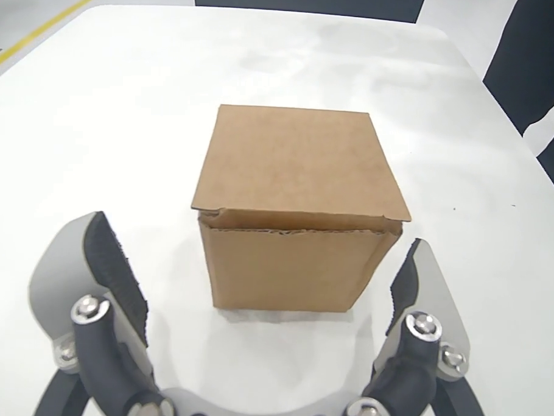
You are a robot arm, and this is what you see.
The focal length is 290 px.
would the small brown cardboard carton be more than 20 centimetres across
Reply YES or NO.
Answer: NO
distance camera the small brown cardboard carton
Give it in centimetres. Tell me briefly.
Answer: That's 10.1 centimetres.
